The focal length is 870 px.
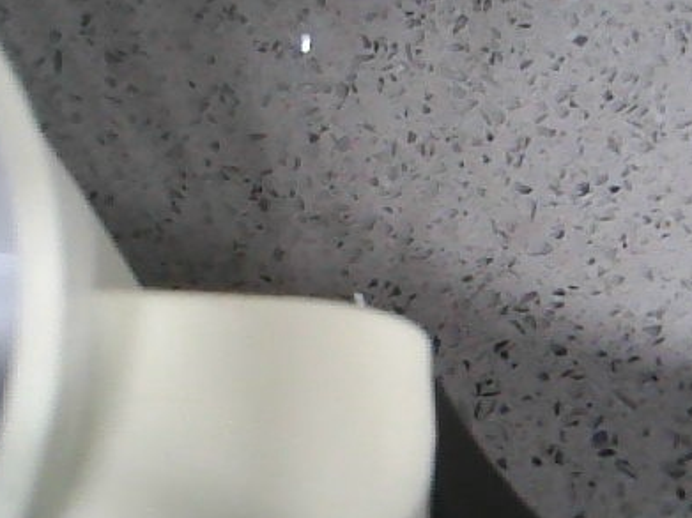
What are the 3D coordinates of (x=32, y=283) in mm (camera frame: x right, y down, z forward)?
(-24, 2, 67)

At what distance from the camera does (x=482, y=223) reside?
0.16m

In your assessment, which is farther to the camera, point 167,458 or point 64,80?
point 64,80

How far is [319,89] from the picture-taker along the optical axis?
0.17 meters

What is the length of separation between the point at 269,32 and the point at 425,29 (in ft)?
0.10

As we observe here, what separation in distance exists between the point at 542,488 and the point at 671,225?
0.181 feet

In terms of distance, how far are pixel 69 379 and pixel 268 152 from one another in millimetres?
104

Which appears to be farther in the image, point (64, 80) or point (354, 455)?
point (64, 80)

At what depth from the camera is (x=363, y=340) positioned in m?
0.08

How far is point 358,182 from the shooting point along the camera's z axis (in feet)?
0.55

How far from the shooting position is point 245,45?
0.17 metres

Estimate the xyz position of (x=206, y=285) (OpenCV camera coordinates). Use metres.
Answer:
(-0.026, 0.005, 0.161)

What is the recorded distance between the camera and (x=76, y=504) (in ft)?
0.23

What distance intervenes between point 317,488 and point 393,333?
0.01m

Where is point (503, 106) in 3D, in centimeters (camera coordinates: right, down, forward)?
(3.1, -3.0, 17.1)

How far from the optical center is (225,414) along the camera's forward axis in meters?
0.07

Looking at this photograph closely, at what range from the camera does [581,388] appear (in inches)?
6.09

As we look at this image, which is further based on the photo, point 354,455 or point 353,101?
point 353,101

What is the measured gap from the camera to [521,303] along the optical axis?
159mm

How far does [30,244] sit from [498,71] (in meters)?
0.12

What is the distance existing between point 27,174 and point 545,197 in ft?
0.38
